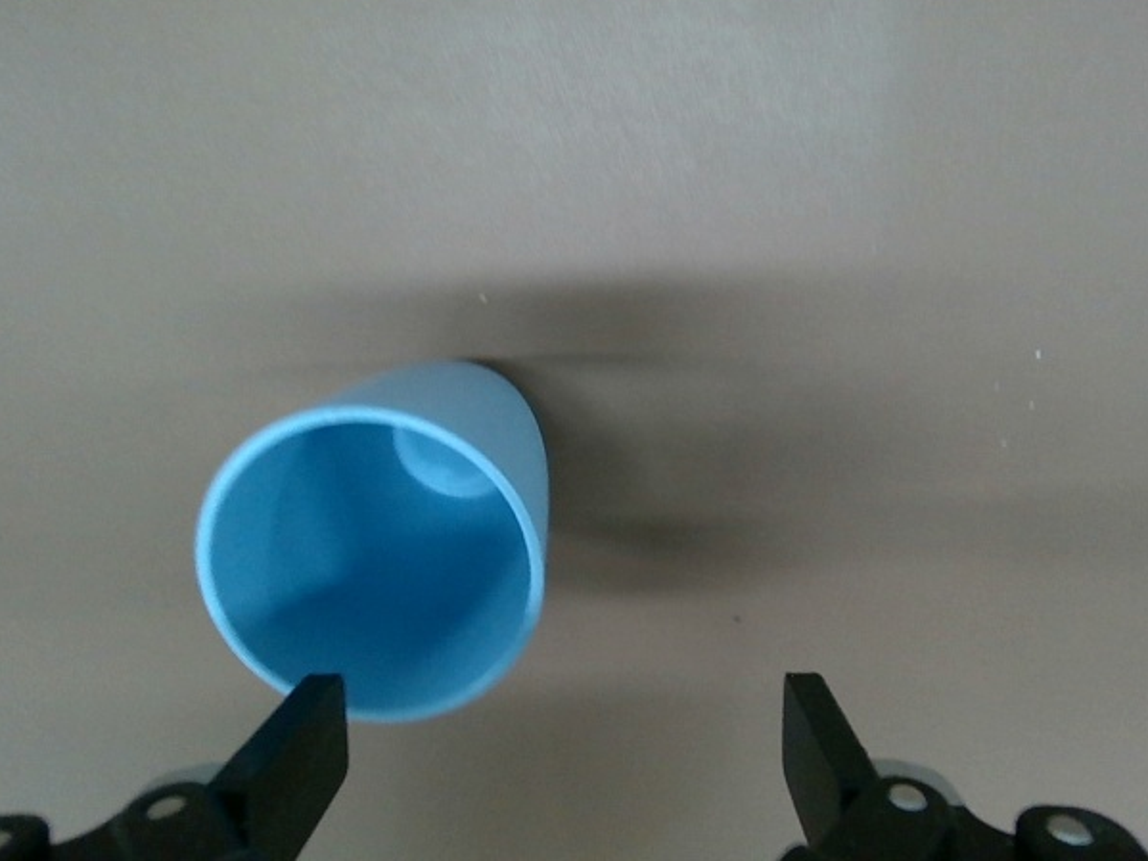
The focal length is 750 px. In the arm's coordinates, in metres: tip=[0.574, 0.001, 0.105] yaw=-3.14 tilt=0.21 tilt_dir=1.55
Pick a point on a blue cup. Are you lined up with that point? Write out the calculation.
Blue cup: pixel (378, 562)
Where the gripper would land: (586, 486)
Error right in the image ≈ -0.067 m
Error up in the image ≈ -0.011 m
Image right, in the arm's axes = (cos(yaw), sin(yaw)) = (cos(-3.14), sin(-3.14)) = (-1.000, -0.002)
Image up, in the arm's axes = (-sin(yaw), cos(yaw)) = (0.002, -1.000)
Move = error right × image right + error up × image up = -0.067 × (-1.000, -0.002) + (-0.011) × (0.002, -1.000) = (0.067, 0.011) m
Goal = tip + move = (0.574, 0.001) + (0.067, 0.011) = (0.641, 0.012) m
Length of the move = √(0.067² + 0.011²) = 0.068 m
Lined up (within 0.02 m)? 0.068 ≥ 0.02, so no
